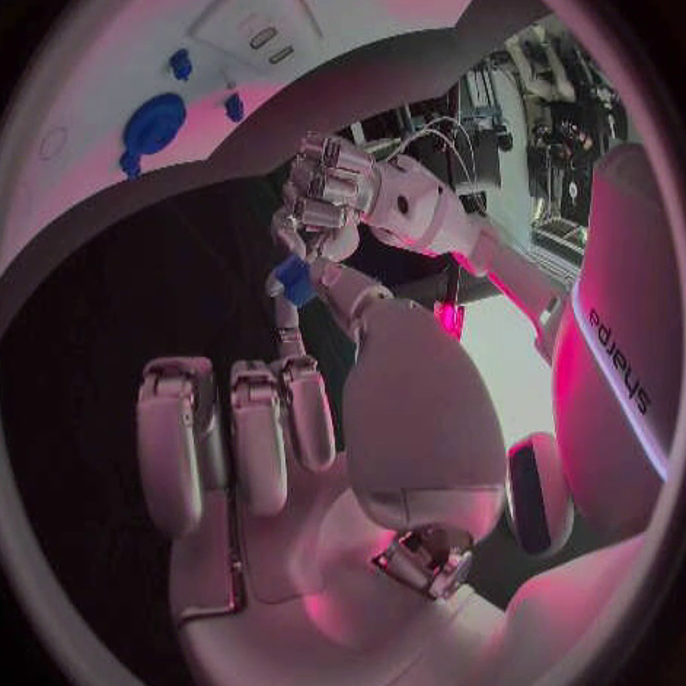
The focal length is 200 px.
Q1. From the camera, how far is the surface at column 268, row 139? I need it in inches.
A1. ~11.9 inches.

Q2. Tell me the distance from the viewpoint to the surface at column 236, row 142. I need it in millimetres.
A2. ~239 millimetres.

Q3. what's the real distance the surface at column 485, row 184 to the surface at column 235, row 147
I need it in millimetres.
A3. ~1401 millimetres.

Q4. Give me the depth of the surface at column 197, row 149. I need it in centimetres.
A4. ~17.3 centimetres.

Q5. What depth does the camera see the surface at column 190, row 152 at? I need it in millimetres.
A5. ~166 millimetres.

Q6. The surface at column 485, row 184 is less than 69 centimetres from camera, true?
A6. No.

